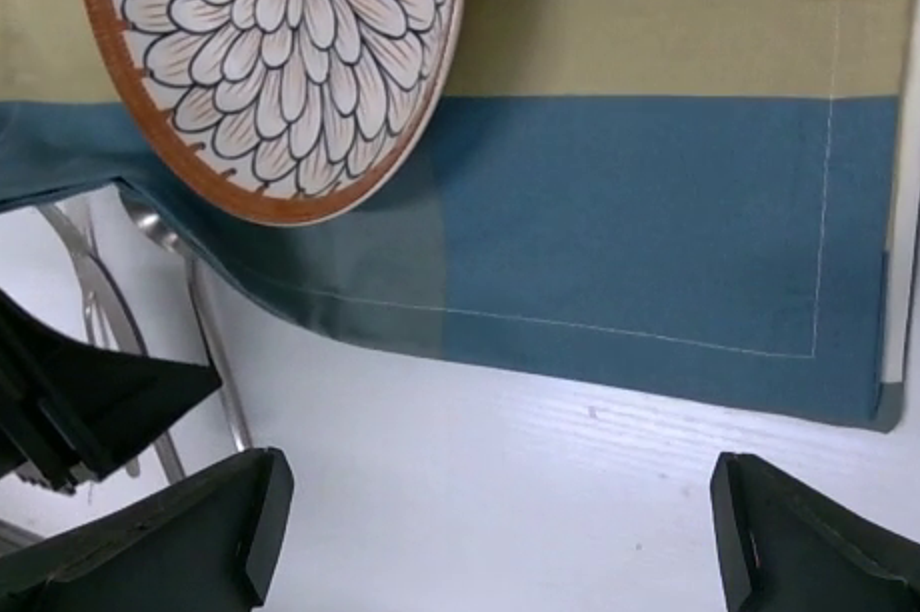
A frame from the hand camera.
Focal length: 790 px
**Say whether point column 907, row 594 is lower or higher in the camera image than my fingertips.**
lower

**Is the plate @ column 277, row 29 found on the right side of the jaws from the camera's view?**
no

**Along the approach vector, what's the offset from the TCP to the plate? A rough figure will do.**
24cm

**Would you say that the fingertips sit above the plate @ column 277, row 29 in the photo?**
no

